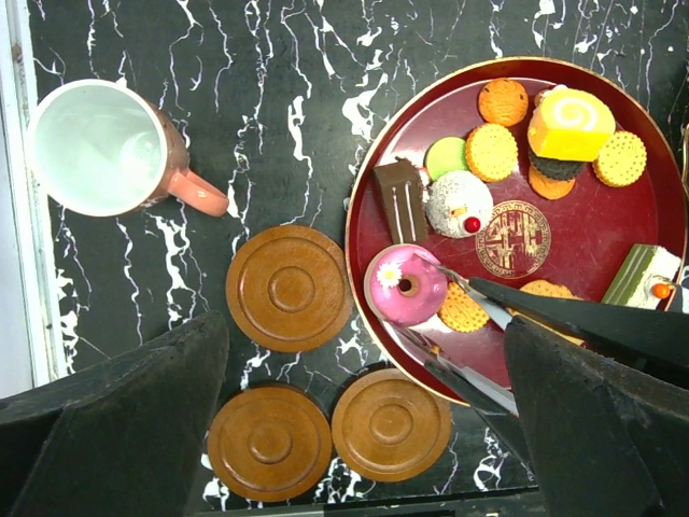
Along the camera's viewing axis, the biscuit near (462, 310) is 0.402 m out.
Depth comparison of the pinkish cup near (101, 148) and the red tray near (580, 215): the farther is the red tray.
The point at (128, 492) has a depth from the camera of 0.090 m.
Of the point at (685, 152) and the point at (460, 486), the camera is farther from the point at (460, 486).
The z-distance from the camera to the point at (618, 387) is 0.081 m.
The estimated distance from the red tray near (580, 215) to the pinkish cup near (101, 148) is 0.397 m.
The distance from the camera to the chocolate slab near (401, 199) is 0.365 m.
